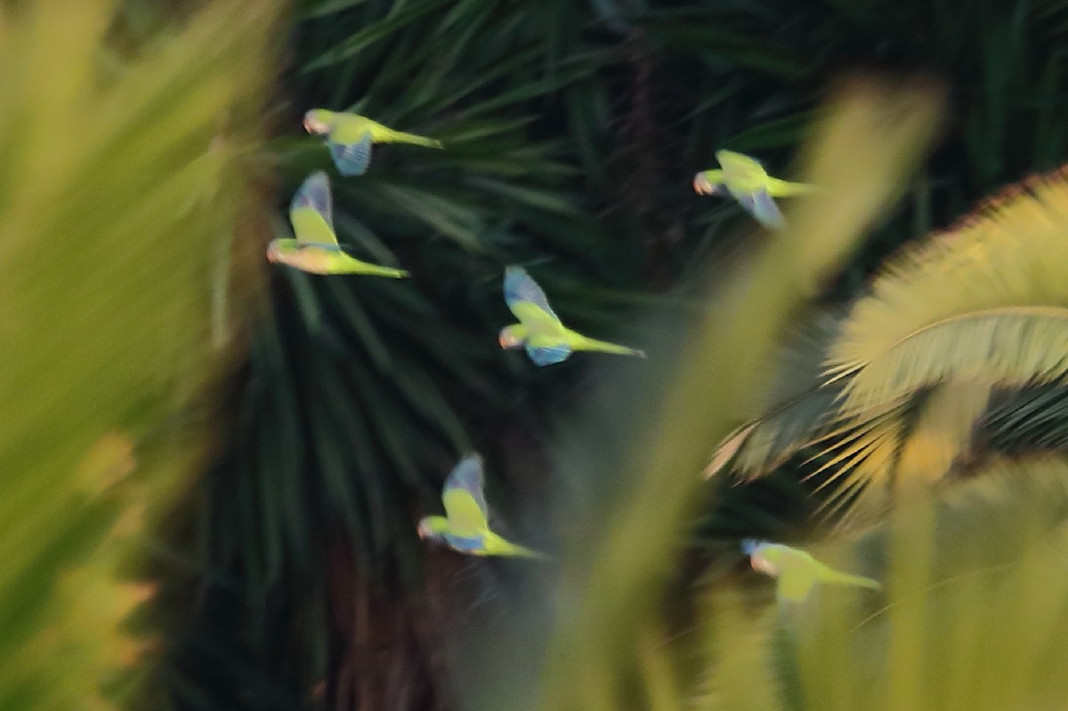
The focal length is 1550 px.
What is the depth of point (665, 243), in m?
3.656
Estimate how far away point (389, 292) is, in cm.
358.3
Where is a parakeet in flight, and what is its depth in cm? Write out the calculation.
Pixel: (544, 325)
Endpoints: (504, 297), (644, 357)
Size in the image = sqrt((644 - 504)^2 + (357 - 297)^2) = 152 px
Actual size ≈ 30.0 cm
Depth = focal length * actual size / size in the image = 1550 * 30.0 / 152 = 305.9 cm
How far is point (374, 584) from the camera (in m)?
3.659
